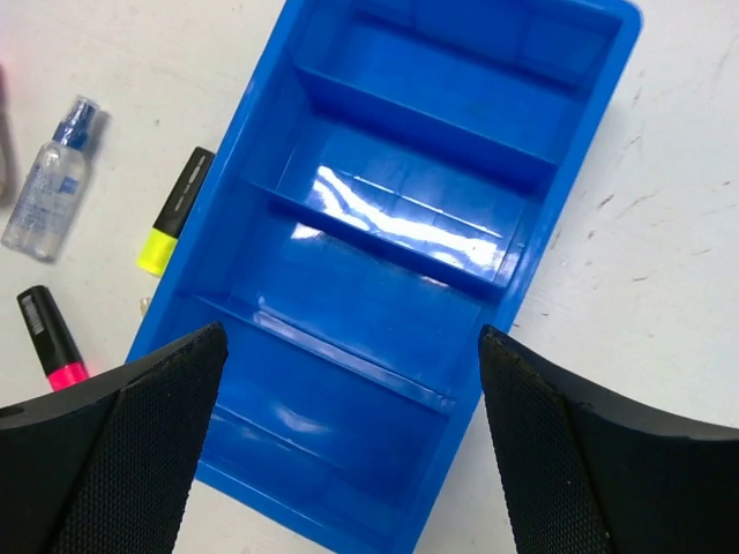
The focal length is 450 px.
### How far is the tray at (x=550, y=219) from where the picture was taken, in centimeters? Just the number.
24.5

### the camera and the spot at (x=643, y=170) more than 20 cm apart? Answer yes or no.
Yes.

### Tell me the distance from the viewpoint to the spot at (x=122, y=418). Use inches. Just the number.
3.4

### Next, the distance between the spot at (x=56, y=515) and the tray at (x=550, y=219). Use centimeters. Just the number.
24.0

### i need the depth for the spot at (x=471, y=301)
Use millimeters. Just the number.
324

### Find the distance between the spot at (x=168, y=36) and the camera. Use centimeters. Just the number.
37.2

